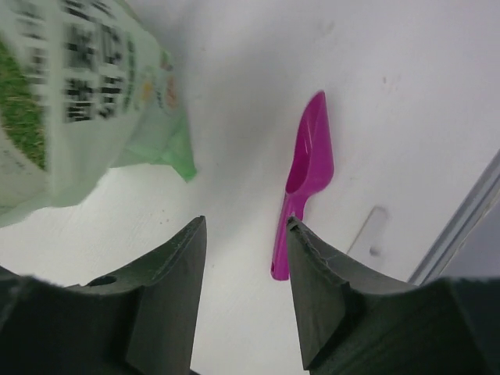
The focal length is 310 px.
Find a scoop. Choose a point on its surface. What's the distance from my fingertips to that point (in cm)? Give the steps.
Where the fingertips would meet: at (246, 223), depth ≈ 14.9 cm
Scoop: at (305, 167), depth ≈ 33.7 cm
Forward = object depth - fingertip depth = 33.7 - 14.9 = 18.8 cm
Right of the fingertips ≈ 6.3 cm
Down from the fingertips ≈ -4.0 cm
Distance = √(forward² + right² + down²) = √(18.8² + 6.3² + (-4.0)²) = 20.2 cm
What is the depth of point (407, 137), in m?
0.39
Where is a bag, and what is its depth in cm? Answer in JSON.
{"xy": [87, 94], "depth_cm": 17.1}
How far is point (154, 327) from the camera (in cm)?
7.0
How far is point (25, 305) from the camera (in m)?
0.04
